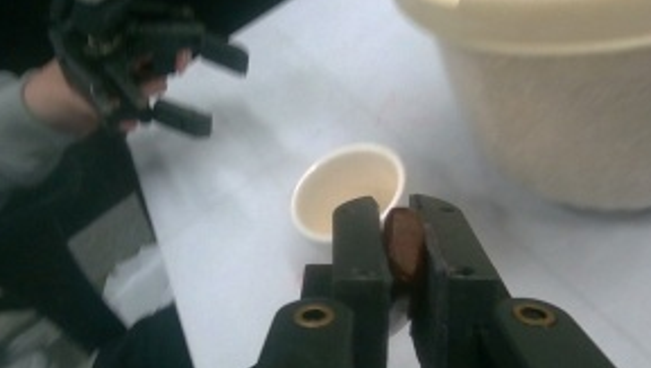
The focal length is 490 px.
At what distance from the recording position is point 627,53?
166mm

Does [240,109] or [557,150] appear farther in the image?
[240,109]

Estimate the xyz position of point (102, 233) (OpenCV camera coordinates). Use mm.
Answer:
(-650, 147, 1462)

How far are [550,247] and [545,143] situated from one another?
7.0cm

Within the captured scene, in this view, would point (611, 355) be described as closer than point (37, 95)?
Yes

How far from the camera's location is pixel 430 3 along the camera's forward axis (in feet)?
0.627

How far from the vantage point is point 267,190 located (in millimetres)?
390

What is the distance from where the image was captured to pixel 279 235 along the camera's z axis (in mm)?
352

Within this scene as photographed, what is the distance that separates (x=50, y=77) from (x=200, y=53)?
11.4 centimetres

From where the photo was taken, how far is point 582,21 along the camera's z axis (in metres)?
0.156

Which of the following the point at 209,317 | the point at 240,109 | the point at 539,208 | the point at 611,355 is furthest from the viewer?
the point at 240,109

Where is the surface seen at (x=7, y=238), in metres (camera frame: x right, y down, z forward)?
(-0.303, 0.053, 0.481)

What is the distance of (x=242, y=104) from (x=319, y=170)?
0.234 m

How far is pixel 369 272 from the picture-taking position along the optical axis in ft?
0.264

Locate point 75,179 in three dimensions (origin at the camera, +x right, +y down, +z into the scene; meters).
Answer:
(-0.248, -0.004, 0.502)

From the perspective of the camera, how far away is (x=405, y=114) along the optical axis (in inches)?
14.99

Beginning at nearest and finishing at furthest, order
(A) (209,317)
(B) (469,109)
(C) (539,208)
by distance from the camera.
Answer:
(B) (469,109)
(C) (539,208)
(A) (209,317)

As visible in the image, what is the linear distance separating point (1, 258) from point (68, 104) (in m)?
0.192

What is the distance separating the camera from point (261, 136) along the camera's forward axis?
17.38 inches

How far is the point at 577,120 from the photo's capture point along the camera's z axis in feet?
0.649

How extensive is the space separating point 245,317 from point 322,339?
0.266 meters

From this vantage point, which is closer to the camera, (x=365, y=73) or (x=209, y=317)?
(x=209, y=317)

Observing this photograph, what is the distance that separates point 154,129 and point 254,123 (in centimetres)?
12.7
